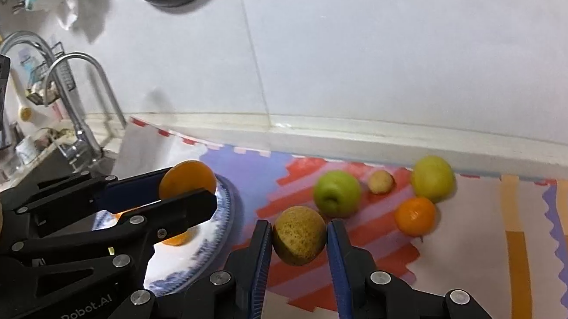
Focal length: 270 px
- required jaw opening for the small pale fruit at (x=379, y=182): 3 centimeters
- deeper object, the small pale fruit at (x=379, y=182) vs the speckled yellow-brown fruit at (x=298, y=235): the small pale fruit
